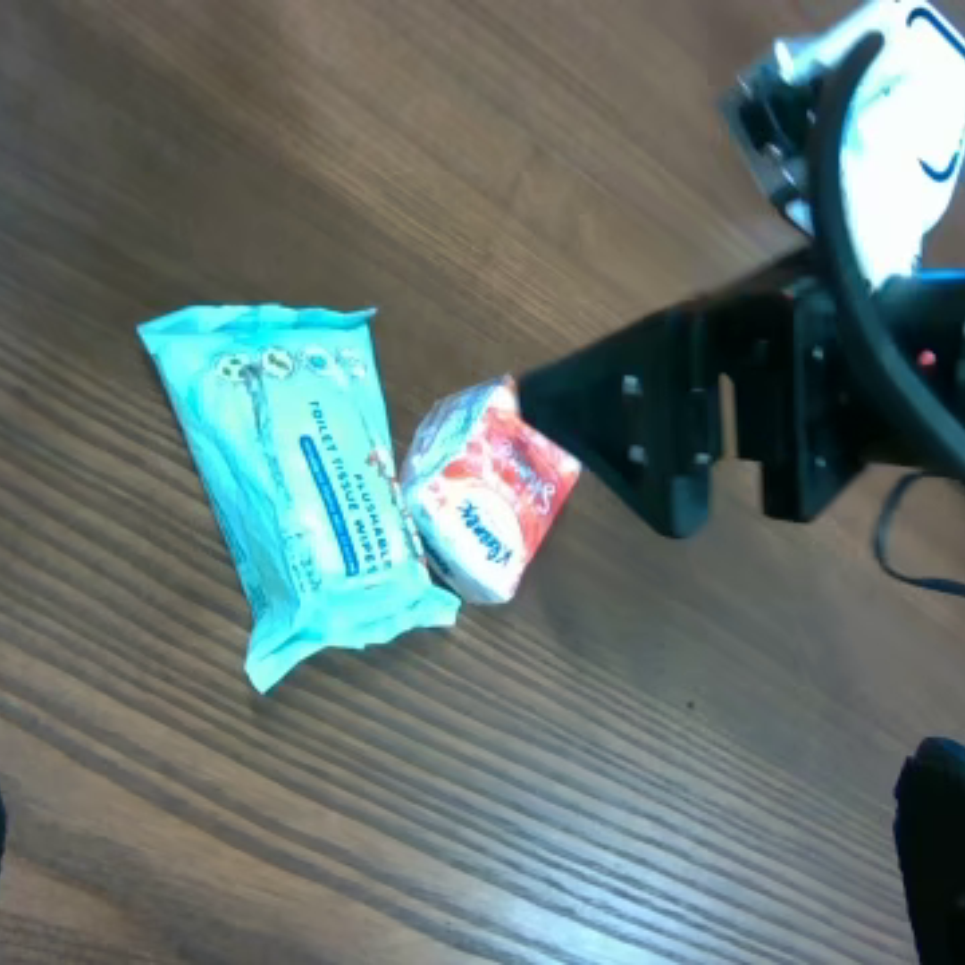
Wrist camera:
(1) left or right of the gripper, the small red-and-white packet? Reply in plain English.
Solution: In this image, the small red-and-white packet sits on the gripper's right.
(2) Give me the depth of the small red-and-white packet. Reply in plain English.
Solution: The camera depth at the small red-and-white packet is 31.4 cm.
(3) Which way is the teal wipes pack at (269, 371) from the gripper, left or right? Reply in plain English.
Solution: Relative to the gripper, the teal wipes pack is on the left.
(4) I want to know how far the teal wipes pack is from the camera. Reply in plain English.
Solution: The distance from the camera to the teal wipes pack is 28.4 cm.
